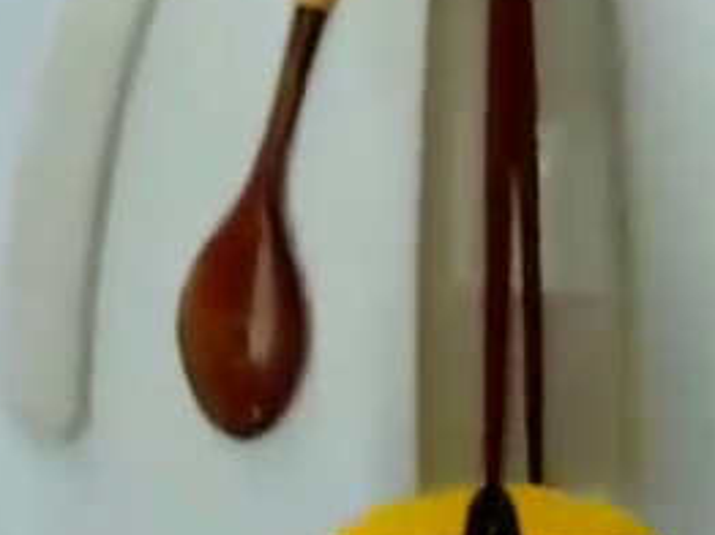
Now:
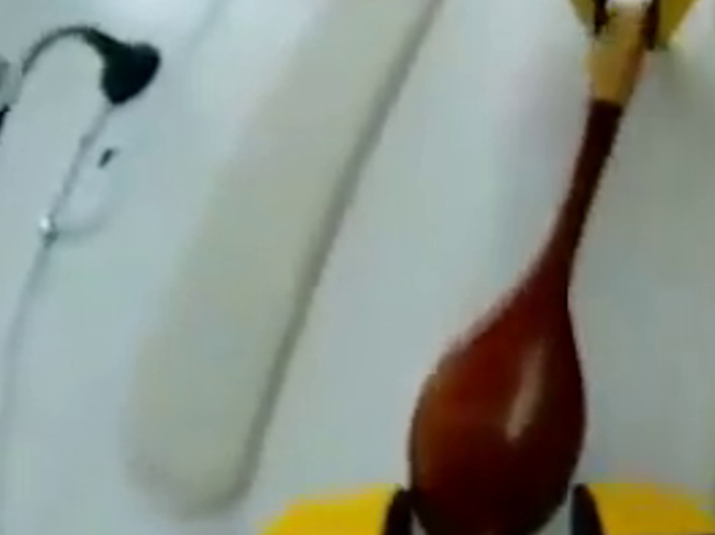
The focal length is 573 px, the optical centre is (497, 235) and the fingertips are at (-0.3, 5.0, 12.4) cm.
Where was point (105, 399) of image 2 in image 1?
out of view
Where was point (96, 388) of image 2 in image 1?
out of view
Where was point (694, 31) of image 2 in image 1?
out of view
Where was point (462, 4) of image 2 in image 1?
out of view
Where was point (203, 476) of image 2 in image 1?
[52, 403]
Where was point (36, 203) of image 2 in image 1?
out of view
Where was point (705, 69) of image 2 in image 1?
out of view
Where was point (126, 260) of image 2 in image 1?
out of view
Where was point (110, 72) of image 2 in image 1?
out of view
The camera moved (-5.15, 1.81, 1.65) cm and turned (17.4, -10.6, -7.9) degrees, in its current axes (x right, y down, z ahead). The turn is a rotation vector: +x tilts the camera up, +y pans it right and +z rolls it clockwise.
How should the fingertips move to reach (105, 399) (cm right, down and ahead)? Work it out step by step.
Match in image 1: out of view, so can't triangulate
Estimated depth ≈ 15.7 cm
Right of the camera ≈ -13.5 cm
Down from the camera ≈ 5.6 cm
Offset = (right, down, depth) − fingertips = (-13.5, 5.6, 15.7) − (-0.3, 5.0, 12.4) = (-13.2, 0.6, 3.3) cm
Between the fingers? no
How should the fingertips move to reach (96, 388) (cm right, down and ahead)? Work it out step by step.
Match in image 1: out of view, so can't triangulate
Estimated depth ≈ 15.9 cm
Right of the camera ≈ -14.0 cm
Down from the camera ≈ 5.4 cm
Offset = (right, down, depth) − fingertips = (-14.0, 5.4, 15.9) − (-0.3, 5.0, 12.4) = (-13.7, 0.4, 3.5) cm
Between the fingers? no
